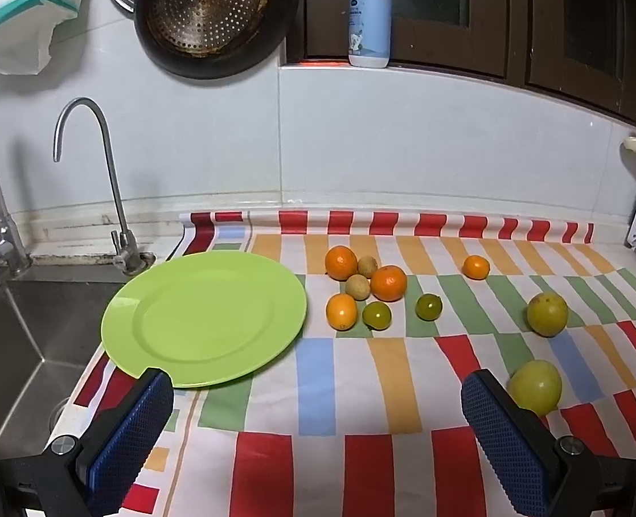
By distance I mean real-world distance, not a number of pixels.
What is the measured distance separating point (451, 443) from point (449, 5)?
0.606 meters

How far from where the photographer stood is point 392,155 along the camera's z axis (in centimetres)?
49.5

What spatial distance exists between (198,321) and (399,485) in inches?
9.91

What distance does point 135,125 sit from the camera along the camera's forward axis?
18.11 inches

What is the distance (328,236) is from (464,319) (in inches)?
9.64

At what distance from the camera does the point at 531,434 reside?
0.219 feet

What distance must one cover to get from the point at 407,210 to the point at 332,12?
1.100ft

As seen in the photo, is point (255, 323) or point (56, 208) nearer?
point (255, 323)

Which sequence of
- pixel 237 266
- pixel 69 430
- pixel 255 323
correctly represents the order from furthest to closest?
pixel 237 266 → pixel 255 323 → pixel 69 430

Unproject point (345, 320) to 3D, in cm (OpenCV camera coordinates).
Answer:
(2.7, 6.1, 33.7)

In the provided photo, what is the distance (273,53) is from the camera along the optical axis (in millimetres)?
420

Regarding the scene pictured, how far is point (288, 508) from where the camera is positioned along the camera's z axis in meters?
0.188

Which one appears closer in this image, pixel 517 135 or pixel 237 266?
pixel 237 266

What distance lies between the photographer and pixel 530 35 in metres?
0.437

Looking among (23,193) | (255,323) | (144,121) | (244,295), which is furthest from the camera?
(23,193)

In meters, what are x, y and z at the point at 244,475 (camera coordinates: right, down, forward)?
(-0.052, 0.152, 0.208)

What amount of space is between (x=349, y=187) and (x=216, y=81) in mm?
253

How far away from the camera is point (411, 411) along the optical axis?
259 millimetres

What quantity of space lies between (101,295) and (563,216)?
30.66 inches

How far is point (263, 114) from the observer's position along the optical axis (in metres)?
0.463

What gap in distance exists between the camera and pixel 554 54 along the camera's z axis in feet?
1.458

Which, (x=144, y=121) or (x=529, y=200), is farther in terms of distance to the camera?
(x=529, y=200)

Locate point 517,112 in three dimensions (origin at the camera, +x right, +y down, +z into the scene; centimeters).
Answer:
(31.2, -23.2, 45.0)
